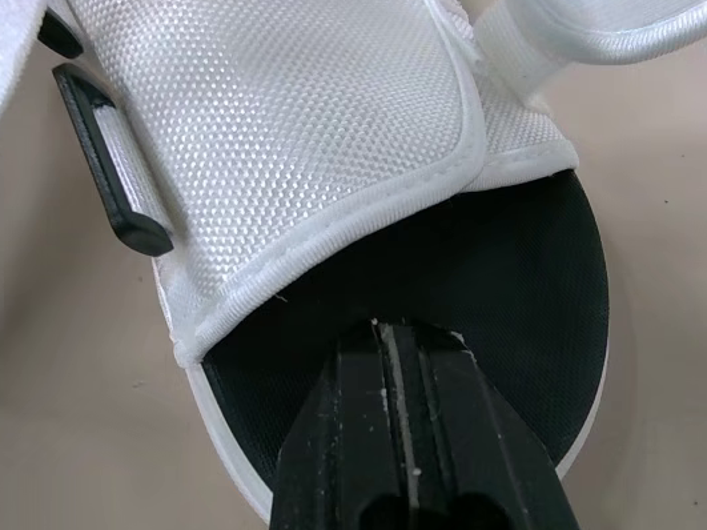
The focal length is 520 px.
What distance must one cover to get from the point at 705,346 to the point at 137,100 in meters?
0.142

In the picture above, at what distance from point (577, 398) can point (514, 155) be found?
0.055m

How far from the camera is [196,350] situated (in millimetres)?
92

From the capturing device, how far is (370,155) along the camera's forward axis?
92 mm

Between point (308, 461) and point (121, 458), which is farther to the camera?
point (121, 458)

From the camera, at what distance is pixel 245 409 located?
92 millimetres

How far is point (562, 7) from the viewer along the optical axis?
9.8cm

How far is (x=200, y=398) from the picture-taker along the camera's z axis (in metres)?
0.096

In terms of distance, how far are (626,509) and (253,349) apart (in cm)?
8.5

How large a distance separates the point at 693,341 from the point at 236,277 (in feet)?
0.375

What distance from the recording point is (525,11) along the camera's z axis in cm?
10.5

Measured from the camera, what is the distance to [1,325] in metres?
0.132

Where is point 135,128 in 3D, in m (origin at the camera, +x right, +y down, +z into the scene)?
(-0.041, -0.026, 0.098)

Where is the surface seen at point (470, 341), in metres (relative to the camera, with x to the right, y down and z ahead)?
(0.024, 0.016, 0.105)

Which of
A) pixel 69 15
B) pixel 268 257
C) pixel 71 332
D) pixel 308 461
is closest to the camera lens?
pixel 308 461

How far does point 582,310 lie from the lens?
0.117 metres

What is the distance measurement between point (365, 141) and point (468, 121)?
0.024 m

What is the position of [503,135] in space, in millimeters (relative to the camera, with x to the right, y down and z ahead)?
(34, -30, 120)

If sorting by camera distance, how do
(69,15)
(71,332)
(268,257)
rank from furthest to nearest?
(71,332), (69,15), (268,257)

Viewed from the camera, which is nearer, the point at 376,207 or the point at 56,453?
the point at 376,207

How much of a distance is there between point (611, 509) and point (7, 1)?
0.152 metres

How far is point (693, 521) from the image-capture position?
107mm

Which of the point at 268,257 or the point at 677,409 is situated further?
the point at 677,409
